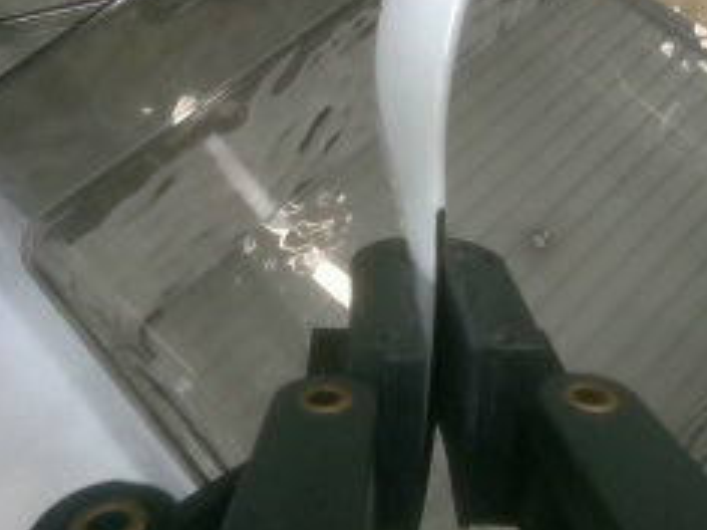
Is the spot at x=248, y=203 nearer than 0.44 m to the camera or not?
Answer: Yes.
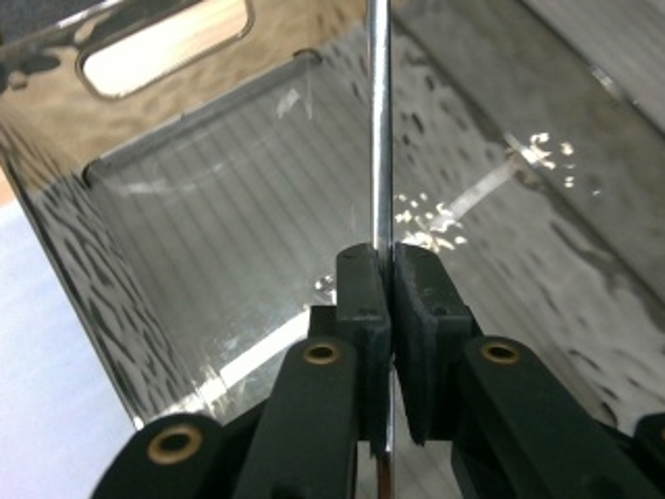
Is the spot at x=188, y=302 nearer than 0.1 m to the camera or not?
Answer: No.
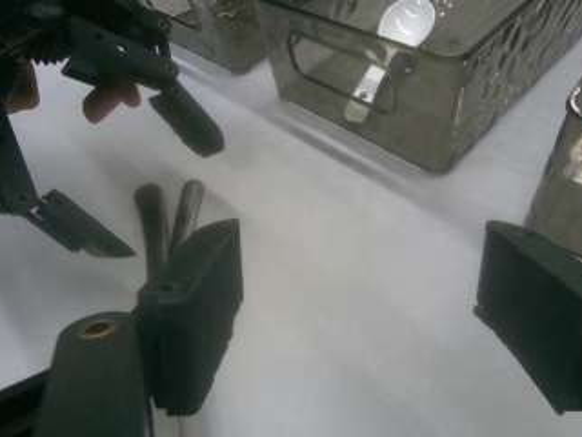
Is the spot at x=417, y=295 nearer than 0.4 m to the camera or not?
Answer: Yes.
